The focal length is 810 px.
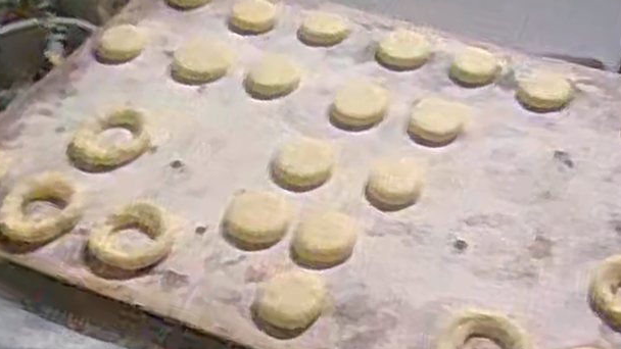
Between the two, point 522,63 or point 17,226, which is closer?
point 17,226

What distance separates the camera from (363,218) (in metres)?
0.66

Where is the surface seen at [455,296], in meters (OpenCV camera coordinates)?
(0.109, 0.092, 0.598)

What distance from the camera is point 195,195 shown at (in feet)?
2.23

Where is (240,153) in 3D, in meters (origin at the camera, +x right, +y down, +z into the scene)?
(-0.060, -0.018, 0.730)

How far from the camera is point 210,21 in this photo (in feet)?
2.81

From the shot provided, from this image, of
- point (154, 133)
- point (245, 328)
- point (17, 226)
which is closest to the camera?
point (245, 328)

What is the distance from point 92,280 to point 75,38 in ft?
0.94

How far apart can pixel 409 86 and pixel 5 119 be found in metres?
0.37

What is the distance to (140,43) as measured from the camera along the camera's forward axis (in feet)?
2.74

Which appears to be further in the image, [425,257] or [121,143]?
[121,143]

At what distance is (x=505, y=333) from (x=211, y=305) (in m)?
0.22

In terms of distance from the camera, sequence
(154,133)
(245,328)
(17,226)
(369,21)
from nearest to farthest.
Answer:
(245,328) < (17,226) < (154,133) < (369,21)

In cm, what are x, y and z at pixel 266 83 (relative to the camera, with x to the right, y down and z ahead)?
(-4.1, -8.8, 80.2)

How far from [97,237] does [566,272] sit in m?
0.37

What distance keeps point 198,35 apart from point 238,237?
0.910 feet

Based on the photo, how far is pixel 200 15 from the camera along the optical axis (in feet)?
2.87

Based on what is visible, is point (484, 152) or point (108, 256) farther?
point (484, 152)

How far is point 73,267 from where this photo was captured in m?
0.64

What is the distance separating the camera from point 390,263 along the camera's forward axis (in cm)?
62.6

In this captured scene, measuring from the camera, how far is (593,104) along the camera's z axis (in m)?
0.76

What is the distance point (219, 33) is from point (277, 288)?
0.33m

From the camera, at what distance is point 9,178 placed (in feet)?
2.29
